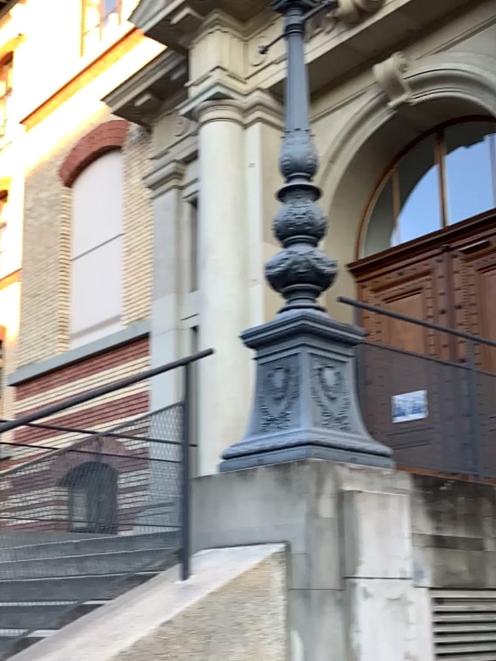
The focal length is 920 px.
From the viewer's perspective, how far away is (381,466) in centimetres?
431

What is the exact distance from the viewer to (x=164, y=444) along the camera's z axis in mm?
4120

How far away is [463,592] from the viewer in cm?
457

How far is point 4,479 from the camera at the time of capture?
3459mm

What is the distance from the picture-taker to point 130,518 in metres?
3.89

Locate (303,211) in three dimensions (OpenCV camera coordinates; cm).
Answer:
(29, -63, 491)

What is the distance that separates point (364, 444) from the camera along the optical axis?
14.5 feet

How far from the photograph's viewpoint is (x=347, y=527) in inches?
157

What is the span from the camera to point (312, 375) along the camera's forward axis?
448cm

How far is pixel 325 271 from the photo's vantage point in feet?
15.8
